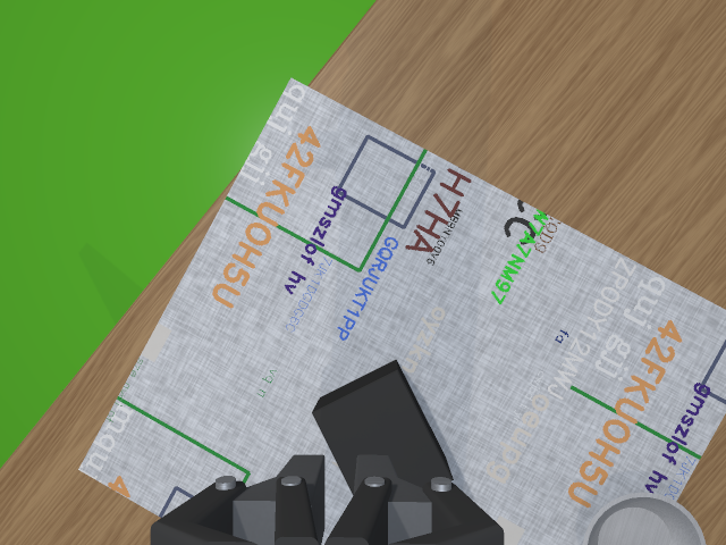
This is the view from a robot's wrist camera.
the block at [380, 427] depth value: 12.2 in
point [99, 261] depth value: 48.3 in
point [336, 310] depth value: 13.9 in
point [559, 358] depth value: 13.6 in
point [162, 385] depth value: 14.1 in
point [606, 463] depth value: 13.5 in
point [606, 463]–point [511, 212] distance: 7.1 in
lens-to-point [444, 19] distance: 13.9 in
